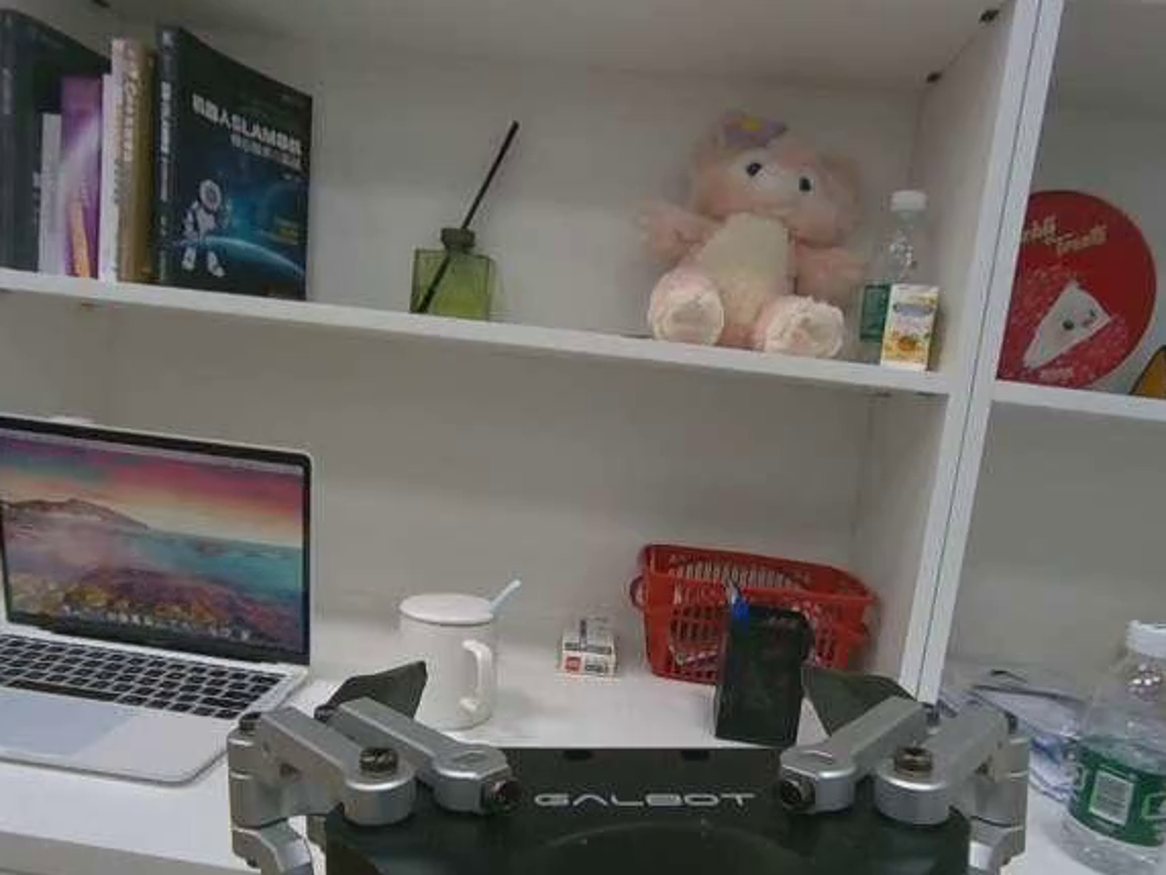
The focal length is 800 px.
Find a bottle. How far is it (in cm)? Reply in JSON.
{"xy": [1122, 745], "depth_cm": 53.2}
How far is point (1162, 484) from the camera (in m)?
0.911
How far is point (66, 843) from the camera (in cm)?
44.8
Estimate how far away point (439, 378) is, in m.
0.958
